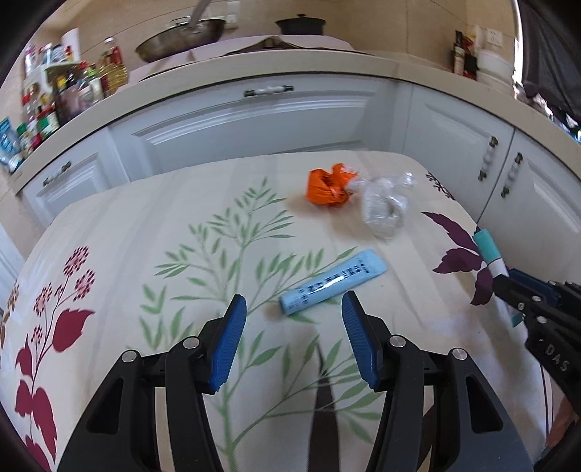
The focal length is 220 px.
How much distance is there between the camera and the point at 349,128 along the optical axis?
0.583 m

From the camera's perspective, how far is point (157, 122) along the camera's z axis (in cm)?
38.2

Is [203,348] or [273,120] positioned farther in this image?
[273,120]

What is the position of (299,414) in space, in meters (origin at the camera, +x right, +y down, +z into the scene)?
(0.003, 0.096, 0.098)

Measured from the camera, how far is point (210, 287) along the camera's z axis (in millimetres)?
161

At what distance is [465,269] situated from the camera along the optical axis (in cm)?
15.6

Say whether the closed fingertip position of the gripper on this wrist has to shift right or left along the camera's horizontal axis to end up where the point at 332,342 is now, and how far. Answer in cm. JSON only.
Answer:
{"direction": "right", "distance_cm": 2.5}

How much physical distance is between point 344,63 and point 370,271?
0.547 metres

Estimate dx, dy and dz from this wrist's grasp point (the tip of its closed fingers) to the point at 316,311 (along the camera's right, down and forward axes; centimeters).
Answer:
(1.5, 1.1, 1.4)

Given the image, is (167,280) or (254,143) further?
(254,143)

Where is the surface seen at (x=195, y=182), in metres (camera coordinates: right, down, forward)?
(-0.136, -0.084, 0.278)

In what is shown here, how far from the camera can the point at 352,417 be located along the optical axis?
94 millimetres

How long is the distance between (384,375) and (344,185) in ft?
0.553

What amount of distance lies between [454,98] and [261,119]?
501 millimetres

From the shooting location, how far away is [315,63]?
401 millimetres

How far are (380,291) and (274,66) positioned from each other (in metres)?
0.500

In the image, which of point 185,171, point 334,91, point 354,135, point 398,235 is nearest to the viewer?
point 398,235

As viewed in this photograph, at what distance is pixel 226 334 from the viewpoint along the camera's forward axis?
0.270ft

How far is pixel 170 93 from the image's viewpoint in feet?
1.112

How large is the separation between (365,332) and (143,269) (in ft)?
0.640

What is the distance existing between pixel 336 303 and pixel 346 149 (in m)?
0.606

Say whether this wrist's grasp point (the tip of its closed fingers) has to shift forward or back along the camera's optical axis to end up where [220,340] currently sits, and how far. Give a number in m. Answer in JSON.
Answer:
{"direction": "back", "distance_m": 0.053}

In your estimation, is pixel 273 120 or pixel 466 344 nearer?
pixel 466 344

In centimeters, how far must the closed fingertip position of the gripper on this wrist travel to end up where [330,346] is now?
3.8

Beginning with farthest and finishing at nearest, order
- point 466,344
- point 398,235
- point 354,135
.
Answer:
1. point 354,135
2. point 398,235
3. point 466,344

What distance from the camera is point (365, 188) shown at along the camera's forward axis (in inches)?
6.92

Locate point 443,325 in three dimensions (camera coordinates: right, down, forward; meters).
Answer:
(0.107, 0.058, 0.126)
